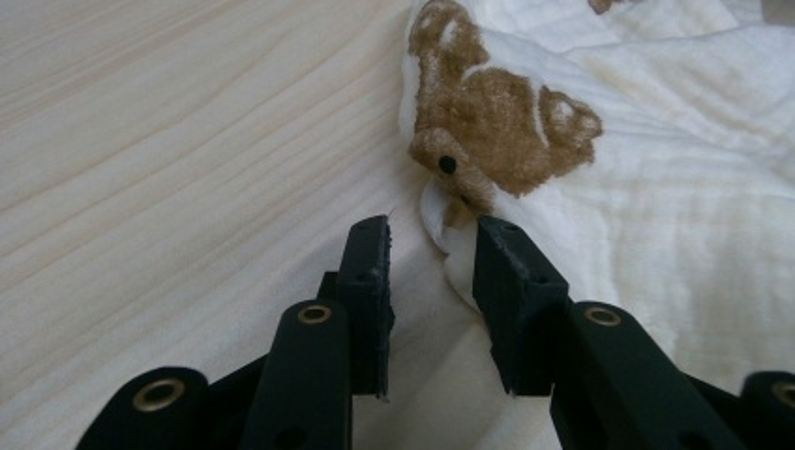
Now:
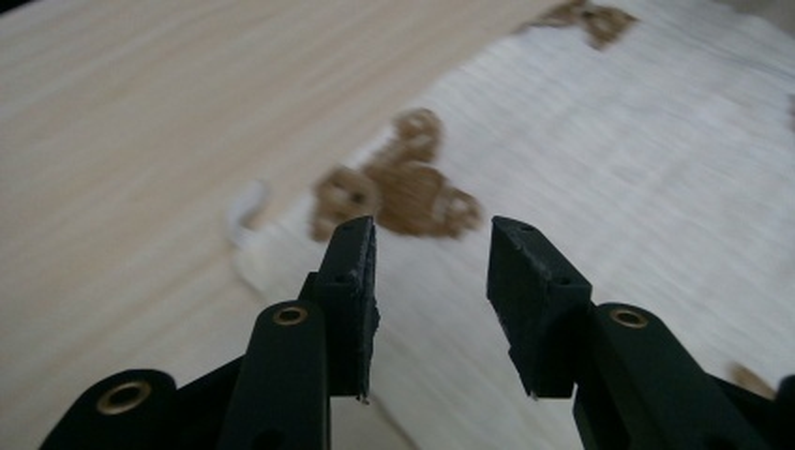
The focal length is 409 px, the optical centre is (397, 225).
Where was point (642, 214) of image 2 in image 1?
hidden
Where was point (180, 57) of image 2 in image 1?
out of view
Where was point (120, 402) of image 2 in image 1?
on the gripper
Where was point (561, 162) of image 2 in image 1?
hidden
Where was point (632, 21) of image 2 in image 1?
out of view
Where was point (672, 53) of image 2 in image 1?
out of view
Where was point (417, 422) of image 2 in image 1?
hidden
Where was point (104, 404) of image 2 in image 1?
on the gripper
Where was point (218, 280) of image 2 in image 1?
[44, 212]
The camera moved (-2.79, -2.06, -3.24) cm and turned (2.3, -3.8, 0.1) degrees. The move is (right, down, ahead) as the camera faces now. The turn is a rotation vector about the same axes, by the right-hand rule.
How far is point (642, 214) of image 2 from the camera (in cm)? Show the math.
In image 1: hidden, so can't triangulate
Depth ~ 17.2 cm
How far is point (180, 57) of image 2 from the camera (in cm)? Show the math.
In image 1: out of view, so can't triangulate
Depth ~ 22.3 cm
